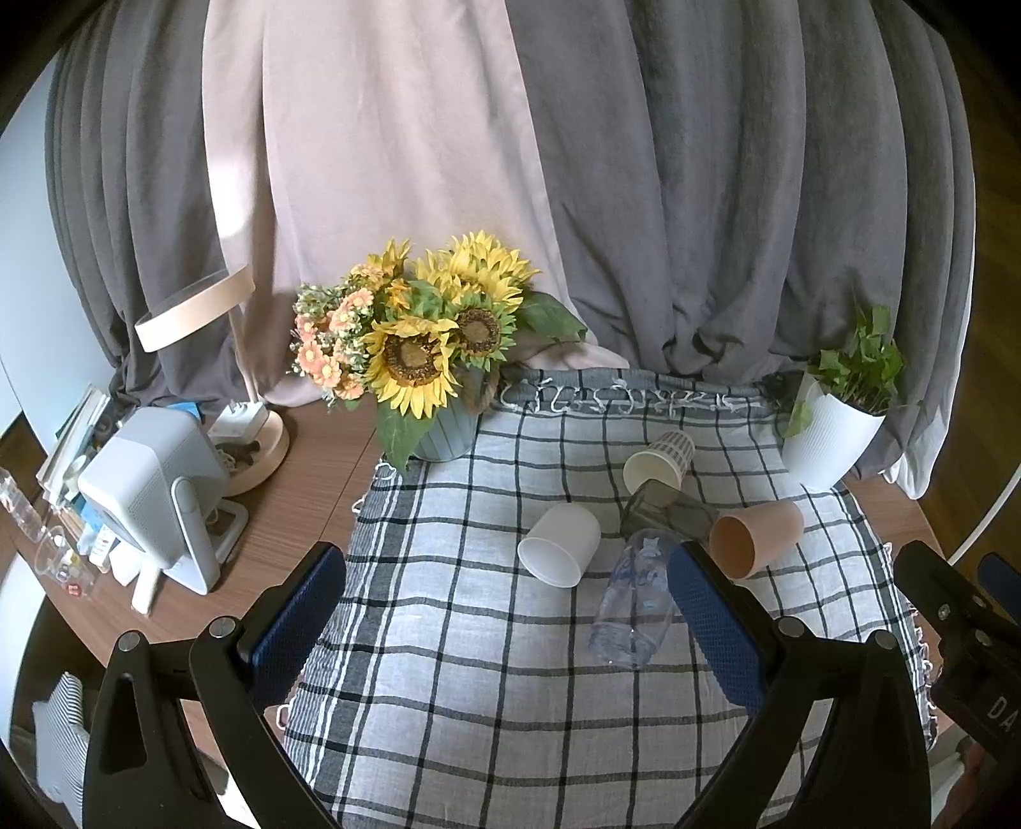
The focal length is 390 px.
The paper cup @ (558, 548) is roughly 0.063 meters across.
In camera coordinates, the paper cup @ (558, 548) has a depth of 0.341 meters.
The white pot @ (817, 456) has a depth from the camera of 0.412 meters.
